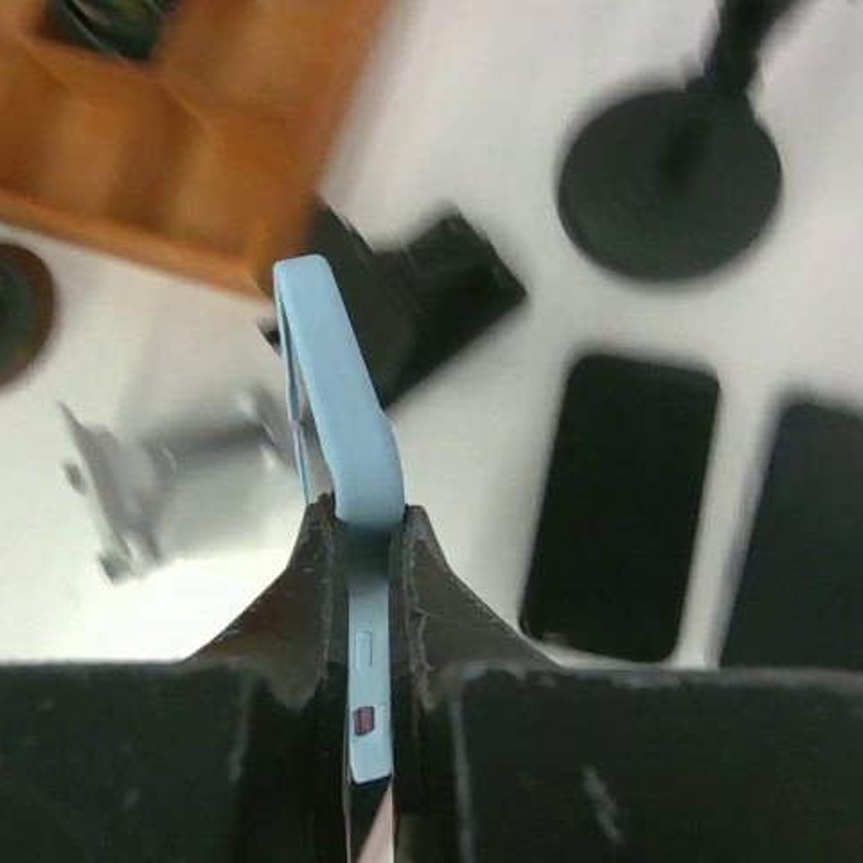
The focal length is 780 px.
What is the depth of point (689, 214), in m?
0.386
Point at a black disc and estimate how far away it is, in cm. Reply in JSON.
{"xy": [669, 187], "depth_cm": 38.6}
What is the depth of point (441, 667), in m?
0.074
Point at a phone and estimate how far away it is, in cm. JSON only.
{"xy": [612, 561], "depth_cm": 37.0}
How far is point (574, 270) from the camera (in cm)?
40.4
